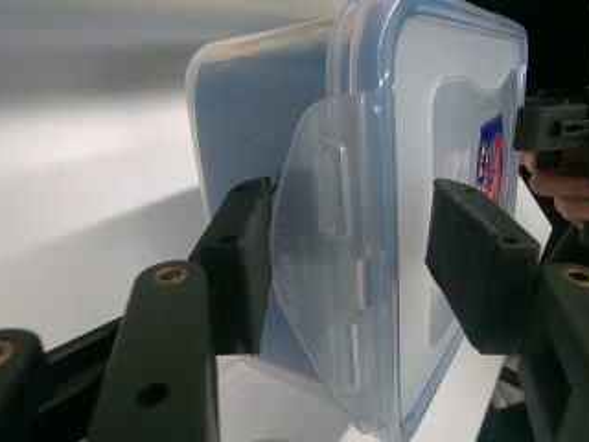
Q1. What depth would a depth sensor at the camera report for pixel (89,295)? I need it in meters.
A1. The camera is 0.145 m from pixel (89,295).

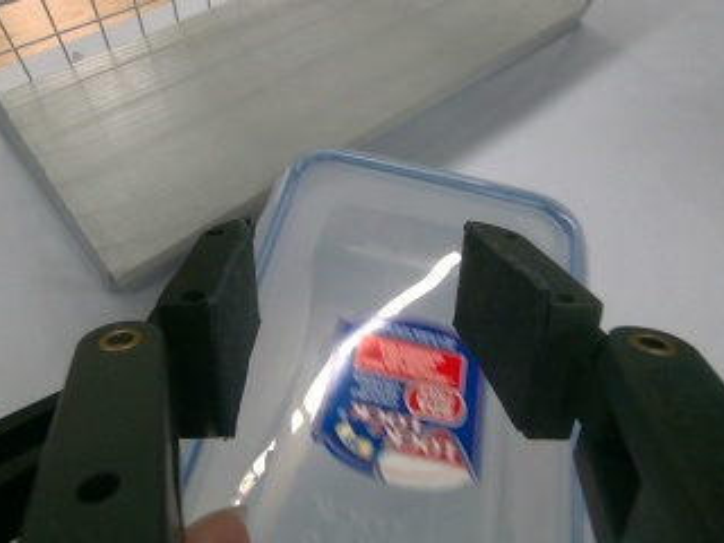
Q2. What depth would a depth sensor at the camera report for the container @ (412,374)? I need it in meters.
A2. The camera is 0.159 m from the container @ (412,374).

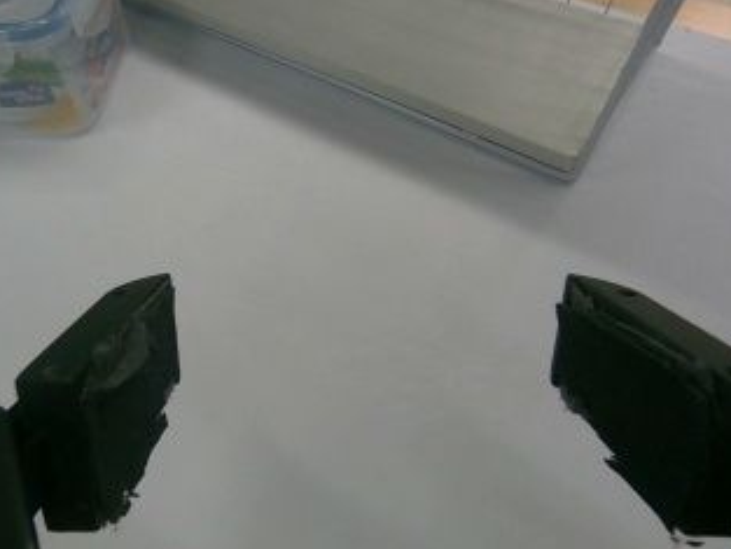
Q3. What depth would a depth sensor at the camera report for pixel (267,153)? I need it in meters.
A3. The camera is 0.273 m from pixel (267,153).

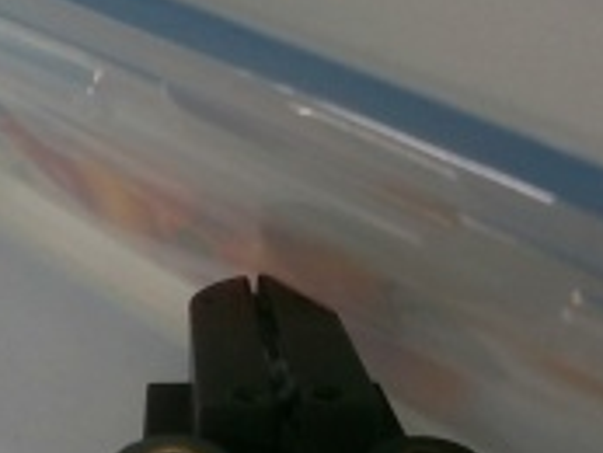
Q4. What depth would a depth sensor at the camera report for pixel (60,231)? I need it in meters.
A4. The camera is 0.164 m from pixel (60,231).

